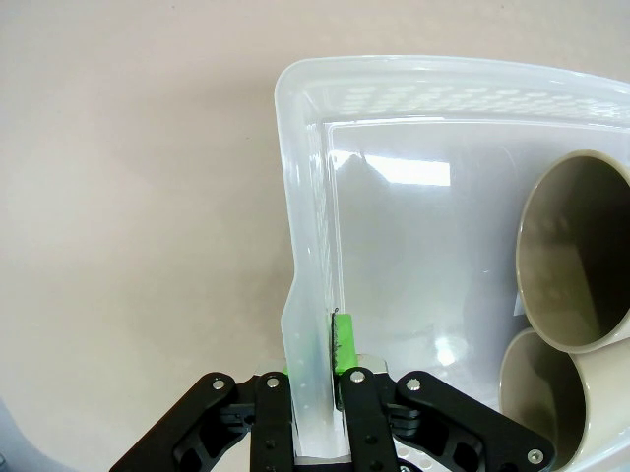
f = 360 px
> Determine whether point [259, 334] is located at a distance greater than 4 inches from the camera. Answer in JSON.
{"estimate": true}
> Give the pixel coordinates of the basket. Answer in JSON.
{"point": [296, 197]}
